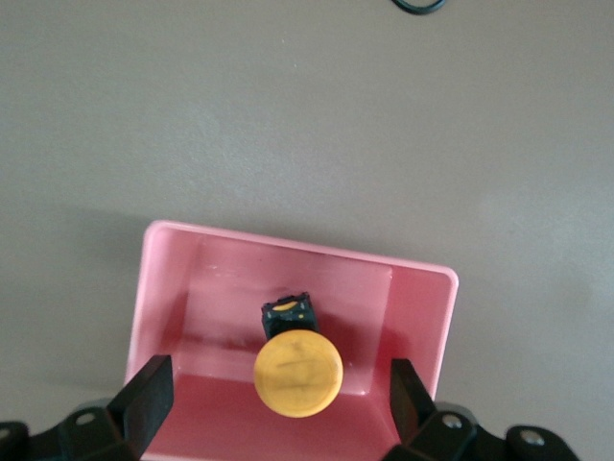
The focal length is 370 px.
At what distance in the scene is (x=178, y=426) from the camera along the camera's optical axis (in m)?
0.191

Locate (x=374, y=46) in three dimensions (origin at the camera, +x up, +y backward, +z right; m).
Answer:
(0.117, -0.234, 0.041)

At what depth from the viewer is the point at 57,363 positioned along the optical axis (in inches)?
8.97

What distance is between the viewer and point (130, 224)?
22.7 centimetres

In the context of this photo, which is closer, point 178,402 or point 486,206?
point 178,402

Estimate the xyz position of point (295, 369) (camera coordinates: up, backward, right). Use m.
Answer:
(-0.059, -0.159, -0.006)

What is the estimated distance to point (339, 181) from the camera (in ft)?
0.778

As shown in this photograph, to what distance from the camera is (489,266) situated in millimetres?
252

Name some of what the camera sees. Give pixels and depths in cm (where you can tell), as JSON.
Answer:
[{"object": "pink bin", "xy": [287, 252]}, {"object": "yellow button", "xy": [296, 375], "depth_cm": 15.9}]

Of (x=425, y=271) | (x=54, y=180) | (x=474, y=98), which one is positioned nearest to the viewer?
(x=425, y=271)

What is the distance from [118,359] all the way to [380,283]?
173 mm

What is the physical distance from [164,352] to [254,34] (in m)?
0.195

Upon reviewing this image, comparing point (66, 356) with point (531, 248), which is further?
point (531, 248)

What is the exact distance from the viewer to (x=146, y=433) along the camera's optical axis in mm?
124

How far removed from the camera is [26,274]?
222 mm

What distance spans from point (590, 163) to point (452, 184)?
10.1cm

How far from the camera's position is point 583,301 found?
261 millimetres

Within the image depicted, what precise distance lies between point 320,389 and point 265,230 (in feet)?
0.350
